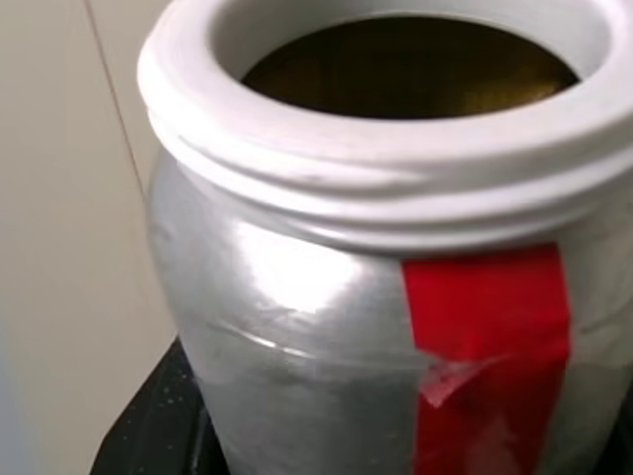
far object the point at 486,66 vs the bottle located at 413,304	point at 486,66
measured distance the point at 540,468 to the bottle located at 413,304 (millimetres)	26
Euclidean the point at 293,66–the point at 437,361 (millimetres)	44
